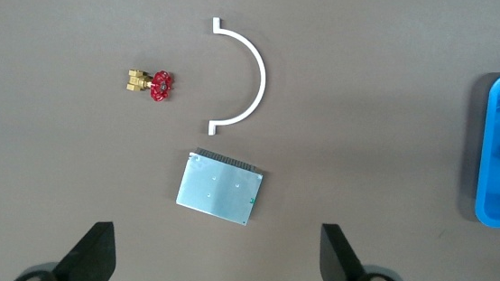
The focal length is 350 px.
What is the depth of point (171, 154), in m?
0.636
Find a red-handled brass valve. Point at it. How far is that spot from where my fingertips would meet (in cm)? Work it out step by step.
Where the fingertips would meet: pixel (217, 242), depth ≈ 16.4 cm
Red-handled brass valve: pixel (141, 81), depth ≈ 59.5 cm
Forward = object depth − fingertip depth = 59.5 − 16.4 = 43.1 cm
Right of the fingertips ≈ -15.7 cm
Down from the fingertips ≈ -11.1 cm
Total distance = √(forward² + right² + down²) = √(43.1² + (-15.7)² + (-11.1)²) = 47.2 cm
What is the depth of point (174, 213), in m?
0.653
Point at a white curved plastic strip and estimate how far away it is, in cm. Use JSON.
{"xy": [217, 30], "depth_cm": 57.9}
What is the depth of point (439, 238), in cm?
62.9
